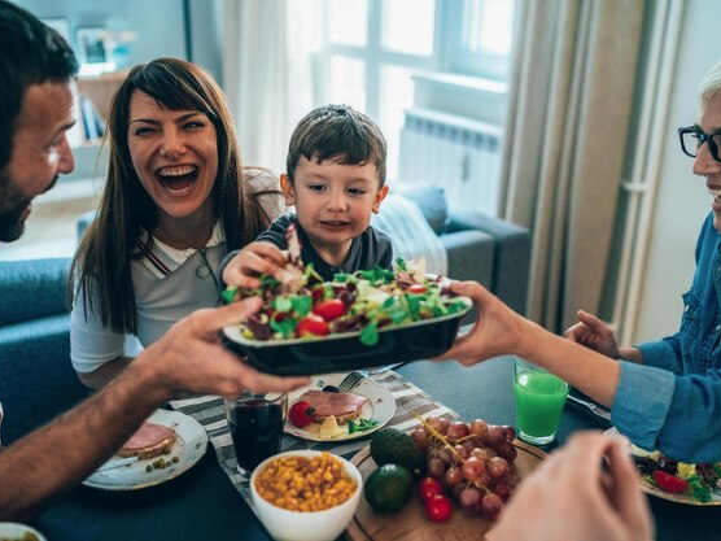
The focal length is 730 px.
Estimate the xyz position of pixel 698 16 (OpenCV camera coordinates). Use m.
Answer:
(1.21, -0.91, 2.63)

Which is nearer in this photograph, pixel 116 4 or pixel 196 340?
pixel 196 340

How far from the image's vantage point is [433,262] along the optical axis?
2640 mm

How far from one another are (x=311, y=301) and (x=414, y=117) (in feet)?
10.2

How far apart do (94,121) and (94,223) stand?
357 cm

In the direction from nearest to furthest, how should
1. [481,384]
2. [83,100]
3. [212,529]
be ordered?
[212,529] → [481,384] → [83,100]

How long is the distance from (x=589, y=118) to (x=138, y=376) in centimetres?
228

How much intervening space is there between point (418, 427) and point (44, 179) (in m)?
0.80

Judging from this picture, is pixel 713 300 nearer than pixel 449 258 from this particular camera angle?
Yes

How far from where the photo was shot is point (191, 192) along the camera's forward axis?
1646 mm

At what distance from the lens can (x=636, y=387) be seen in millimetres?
1179

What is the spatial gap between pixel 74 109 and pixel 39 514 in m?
0.70

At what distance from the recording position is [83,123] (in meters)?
4.84

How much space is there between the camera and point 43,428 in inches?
45.0

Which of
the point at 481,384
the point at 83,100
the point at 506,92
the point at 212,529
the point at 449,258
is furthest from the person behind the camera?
the point at 83,100

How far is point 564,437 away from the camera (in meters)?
1.32

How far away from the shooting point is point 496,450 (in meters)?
1.21

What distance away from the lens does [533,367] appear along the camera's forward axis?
4.30 feet

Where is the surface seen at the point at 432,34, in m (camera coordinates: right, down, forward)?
(0.40, -1.30, 4.02)

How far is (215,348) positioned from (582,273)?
2309mm

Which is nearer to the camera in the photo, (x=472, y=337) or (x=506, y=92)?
(x=472, y=337)

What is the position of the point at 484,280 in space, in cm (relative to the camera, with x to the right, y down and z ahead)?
(48, 4, 286)

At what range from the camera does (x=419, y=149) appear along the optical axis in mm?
4035
